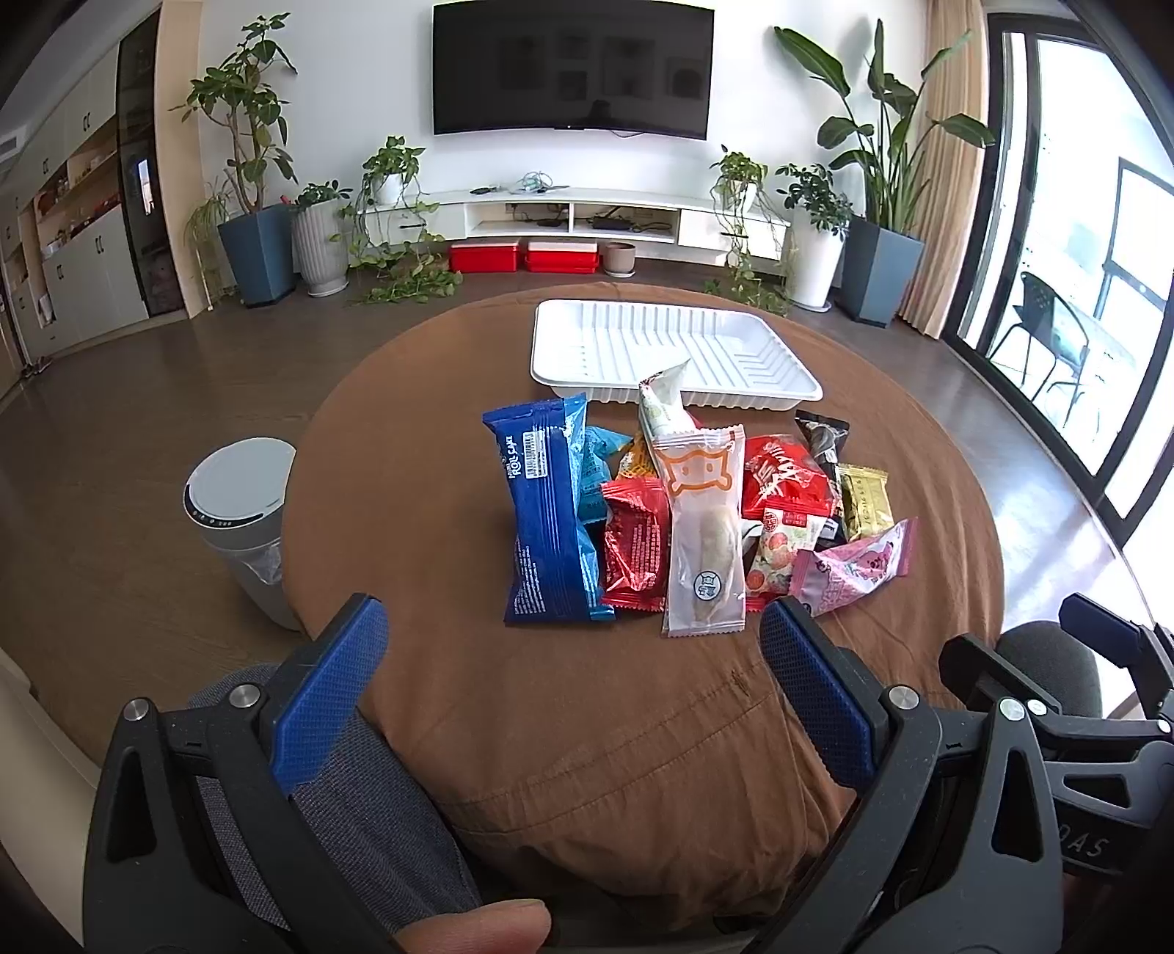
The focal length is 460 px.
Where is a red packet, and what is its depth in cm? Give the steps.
Position in the image: (635, 547)
Edges: (636, 475), (636, 610)
Size in the image = 610 - 475 = 135 px
True size ≈ 7.6 cm
Depth = focal length * true size / size in the image = 460 * 7.6 / 135 = 25.9 cm
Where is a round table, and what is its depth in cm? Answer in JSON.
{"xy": [587, 734], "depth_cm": 19.8}
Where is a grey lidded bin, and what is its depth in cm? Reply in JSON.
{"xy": [238, 524], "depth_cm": 51.5}
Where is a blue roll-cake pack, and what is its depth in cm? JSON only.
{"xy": [549, 514], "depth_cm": 23.6}
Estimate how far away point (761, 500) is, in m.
0.280
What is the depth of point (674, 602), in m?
0.239
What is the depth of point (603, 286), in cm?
64.4
